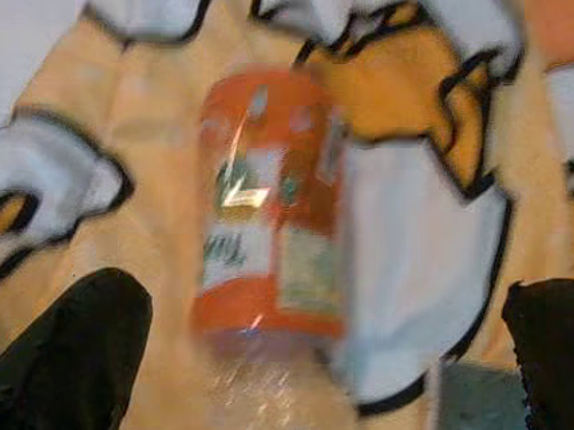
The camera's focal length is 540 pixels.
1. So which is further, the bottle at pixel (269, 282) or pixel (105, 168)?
Pixel (105, 168).
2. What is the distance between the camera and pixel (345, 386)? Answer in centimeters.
19.3 cm.
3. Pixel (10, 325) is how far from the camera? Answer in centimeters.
18.3 cm.
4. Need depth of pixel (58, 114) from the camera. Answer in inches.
9.0 in.
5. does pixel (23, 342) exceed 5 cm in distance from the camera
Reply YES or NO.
YES.
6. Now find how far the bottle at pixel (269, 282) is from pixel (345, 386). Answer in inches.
1.9 in.
